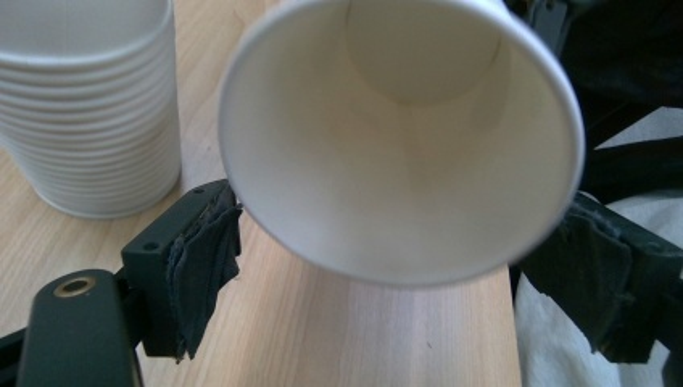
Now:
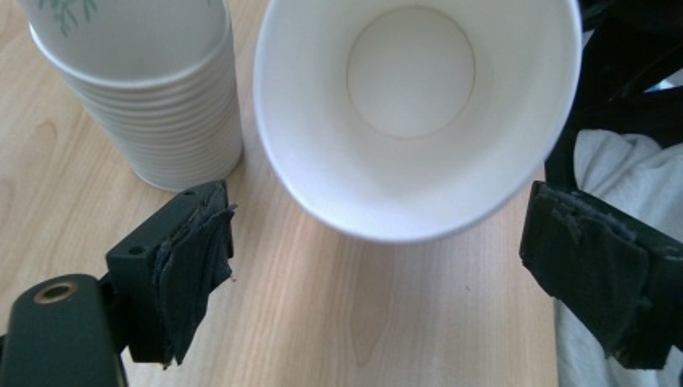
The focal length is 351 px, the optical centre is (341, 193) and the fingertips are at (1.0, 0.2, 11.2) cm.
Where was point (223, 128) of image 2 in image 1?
[159, 135]
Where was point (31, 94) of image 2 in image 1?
out of view
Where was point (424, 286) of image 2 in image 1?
[381, 342]
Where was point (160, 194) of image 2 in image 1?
[65, 219]
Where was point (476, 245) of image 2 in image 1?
[437, 295]
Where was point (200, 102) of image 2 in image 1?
[135, 93]
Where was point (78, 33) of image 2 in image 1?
out of view
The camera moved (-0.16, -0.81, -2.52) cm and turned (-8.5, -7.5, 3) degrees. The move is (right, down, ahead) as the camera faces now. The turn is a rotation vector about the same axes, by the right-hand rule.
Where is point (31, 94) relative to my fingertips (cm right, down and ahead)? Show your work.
Same point in image 1: out of view, so can't triangulate
Estimated depth ≈ 22.3 cm
Right of the camera ≈ -19.9 cm
Down from the camera ≈ -6.4 cm
From the fingertips = (right, down, depth) − fingertips = (-19.9, -6.4, 22.3) − (1.0, 0.2, 11.2) = (-20.9, -6.6, 11.1) cm
Between the fingers? no
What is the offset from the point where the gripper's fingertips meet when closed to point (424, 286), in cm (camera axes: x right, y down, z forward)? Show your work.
Same point in image 1: (381, 342)
Lens distortion: small
With the camera's turn undone = (381, 342) rotated by (8.5, 7.5, -3) degrees = (432, 283)
Parallax in x = 432 − 424 = 8 px, too small to triangulate
Estimated depth ≈ 22.4 cm
Right of the camera = (x − centre x) × depth ÷ focal length = (424 − 341) × 22.4 ÷ 351 = 5.3 cm
Down from the camera = (y − centre y) × depth ÷ focal length = (286 − 193) × 22.4 ÷ 351 = 5.9 cm
From the fingertips = (right, down, depth) − fingertips = (5.3, 5.9, 22.4) − (1.0, 0.2, 11.2) = (4.3, 5.7, 11.2) cm
Between the fingers? no
